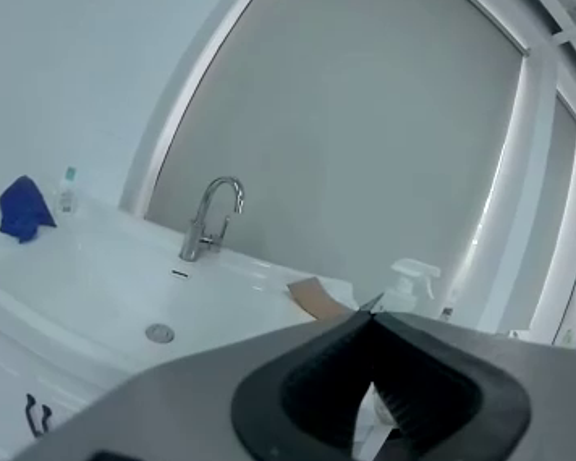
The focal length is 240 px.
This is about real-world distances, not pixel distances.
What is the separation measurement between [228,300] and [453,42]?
1.53 meters

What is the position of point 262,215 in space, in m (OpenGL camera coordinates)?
(-0.094, 0.054, -0.939)

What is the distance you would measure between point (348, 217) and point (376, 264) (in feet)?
0.85

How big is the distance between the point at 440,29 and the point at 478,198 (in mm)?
964

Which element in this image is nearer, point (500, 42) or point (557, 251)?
point (500, 42)

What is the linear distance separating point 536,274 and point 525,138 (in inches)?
42.34

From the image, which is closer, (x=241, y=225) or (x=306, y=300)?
(x=306, y=300)

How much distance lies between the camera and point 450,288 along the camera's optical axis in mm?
1131

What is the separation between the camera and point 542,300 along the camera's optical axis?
1238mm

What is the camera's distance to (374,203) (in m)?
0.98

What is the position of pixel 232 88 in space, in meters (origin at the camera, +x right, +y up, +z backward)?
(-0.231, 0.509, -0.836)

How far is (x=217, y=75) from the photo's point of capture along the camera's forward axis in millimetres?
822

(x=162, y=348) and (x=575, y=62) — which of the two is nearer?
(x=162, y=348)

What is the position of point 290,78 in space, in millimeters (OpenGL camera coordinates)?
(-20, 575, -842)

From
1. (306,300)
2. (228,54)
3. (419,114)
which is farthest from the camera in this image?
(419,114)

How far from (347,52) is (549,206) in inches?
70.84

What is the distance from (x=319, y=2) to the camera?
2.543 ft

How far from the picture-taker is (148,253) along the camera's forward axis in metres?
0.67

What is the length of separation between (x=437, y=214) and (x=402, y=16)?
3.322ft

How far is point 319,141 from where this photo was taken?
901mm

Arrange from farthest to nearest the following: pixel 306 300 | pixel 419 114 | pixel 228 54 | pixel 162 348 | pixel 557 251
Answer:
pixel 557 251 > pixel 419 114 > pixel 228 54 > pixel 306 300 > pixel 162 348

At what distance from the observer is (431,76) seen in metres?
0.88

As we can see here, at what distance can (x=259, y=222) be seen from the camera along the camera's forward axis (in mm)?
943
